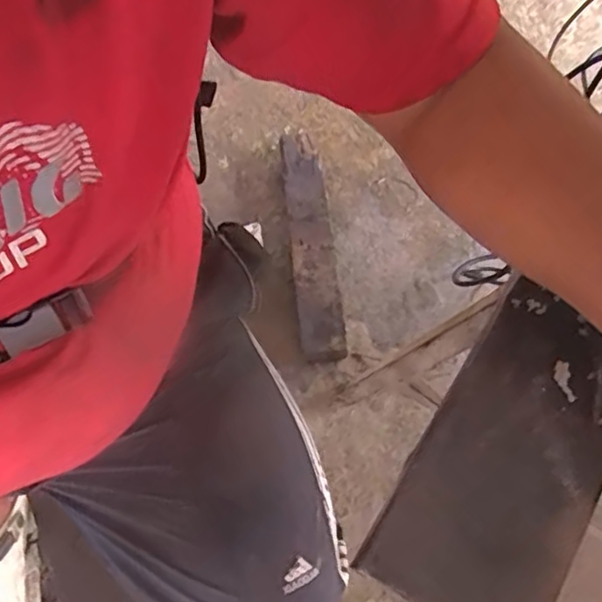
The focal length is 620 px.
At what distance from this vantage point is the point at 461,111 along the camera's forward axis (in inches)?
13.24

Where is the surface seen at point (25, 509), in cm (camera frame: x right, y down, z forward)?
(-35.0, 26.5, 78.8)

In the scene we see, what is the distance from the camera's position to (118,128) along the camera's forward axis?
26.1 centimetres

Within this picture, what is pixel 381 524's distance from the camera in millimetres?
343

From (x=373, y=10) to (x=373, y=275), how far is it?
0.695 meters

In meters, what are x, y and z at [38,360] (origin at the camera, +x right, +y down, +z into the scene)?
(-0.149, 0.034, 0.353)

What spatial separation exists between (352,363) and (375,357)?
3.6 cm

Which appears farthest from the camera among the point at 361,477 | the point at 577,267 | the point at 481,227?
the point at 361,477

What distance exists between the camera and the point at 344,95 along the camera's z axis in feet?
1.082

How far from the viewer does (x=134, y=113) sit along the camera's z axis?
0.260 meters

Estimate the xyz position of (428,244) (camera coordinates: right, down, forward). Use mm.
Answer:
(198, -88, 964)

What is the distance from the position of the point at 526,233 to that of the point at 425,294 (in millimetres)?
610

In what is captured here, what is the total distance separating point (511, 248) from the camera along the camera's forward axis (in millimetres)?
352

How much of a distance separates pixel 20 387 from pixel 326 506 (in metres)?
0.307

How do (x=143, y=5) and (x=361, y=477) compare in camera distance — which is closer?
(x=143, y=5)

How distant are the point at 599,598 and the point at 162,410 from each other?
0.635 m

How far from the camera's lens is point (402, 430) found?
87.1cm

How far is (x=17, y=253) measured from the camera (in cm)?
27.3

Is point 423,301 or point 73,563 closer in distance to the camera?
point 73,563

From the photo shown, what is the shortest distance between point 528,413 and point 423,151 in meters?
0.166

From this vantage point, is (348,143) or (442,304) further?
(348,143)

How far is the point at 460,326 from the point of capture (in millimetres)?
534

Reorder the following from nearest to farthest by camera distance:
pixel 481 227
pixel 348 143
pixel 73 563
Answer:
pixel 481 227 < pixel 73 563 < pixel 348 143
